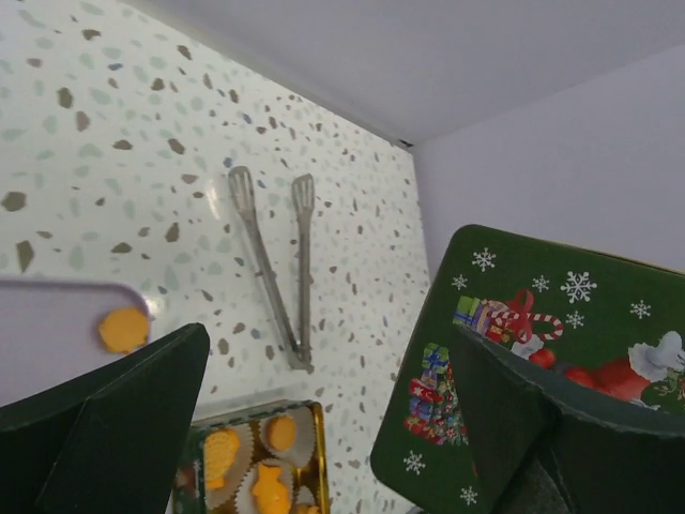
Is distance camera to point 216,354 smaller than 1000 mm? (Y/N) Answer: Y
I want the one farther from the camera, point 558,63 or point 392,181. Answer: point 392,181
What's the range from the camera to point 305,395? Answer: about 567 mm
